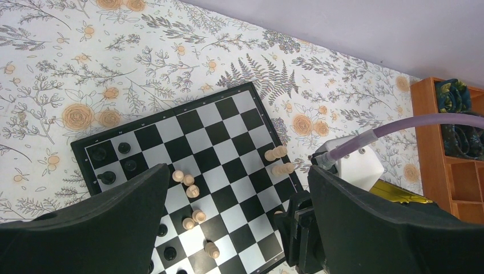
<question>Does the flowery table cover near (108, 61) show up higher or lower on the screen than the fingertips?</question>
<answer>The flowery table cover near (108, 61) is higher in the picture.</answer>
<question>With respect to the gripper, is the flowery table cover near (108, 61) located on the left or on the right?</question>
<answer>For the flowery table cover near (108, 61), it's left.</answer>
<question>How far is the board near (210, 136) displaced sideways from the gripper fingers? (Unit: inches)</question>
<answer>Approximately 1.9 in to the left.</answer>
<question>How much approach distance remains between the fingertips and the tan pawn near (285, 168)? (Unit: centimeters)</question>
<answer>The tan pawn near (285, 168): 11.5 cm.</answer>
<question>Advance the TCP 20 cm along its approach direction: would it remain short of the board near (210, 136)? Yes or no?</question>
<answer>no</answer>
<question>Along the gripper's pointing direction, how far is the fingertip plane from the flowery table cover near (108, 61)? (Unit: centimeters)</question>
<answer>24.9 cm from the fingertips.</answer>
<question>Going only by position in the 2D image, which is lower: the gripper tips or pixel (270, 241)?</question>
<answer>In the 2D image, pixel (270, 241) appears lower than the gripper tips.</answer>
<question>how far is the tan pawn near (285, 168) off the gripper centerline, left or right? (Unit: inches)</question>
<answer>Should be 2.5 in to the right.</answer>
